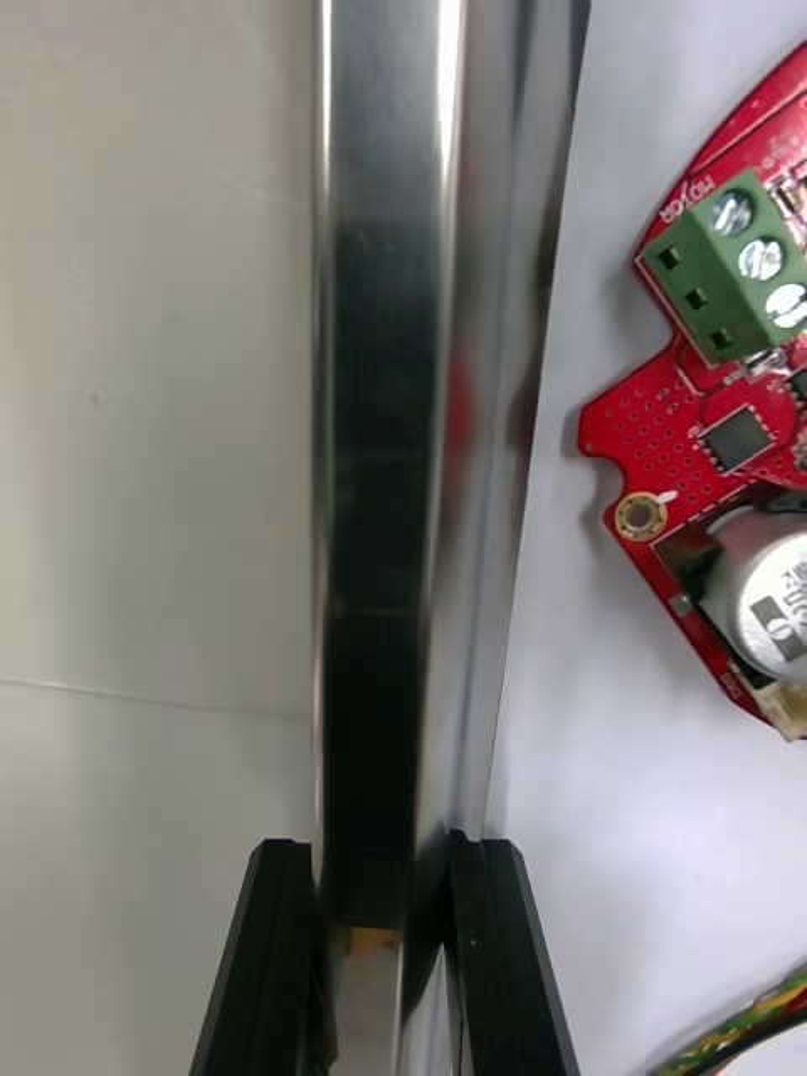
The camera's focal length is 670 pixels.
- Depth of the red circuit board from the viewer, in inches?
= 3.1
